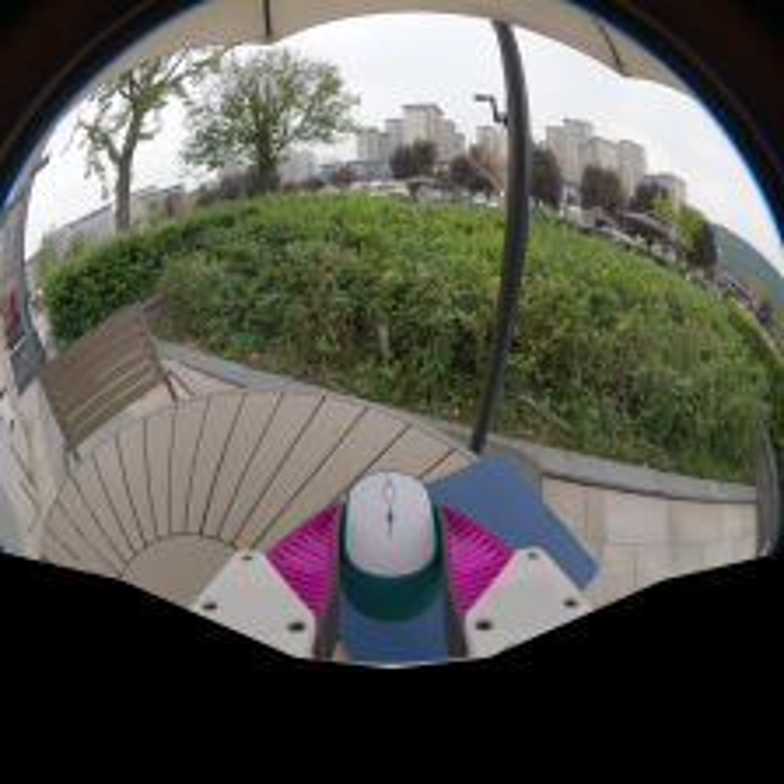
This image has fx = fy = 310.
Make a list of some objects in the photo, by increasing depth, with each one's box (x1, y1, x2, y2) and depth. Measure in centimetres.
blue mouse pad: [340, 455, 598, 665]; 32.3 cm
black metal pole: [469, 21, 532, 455]; 40.5 cm

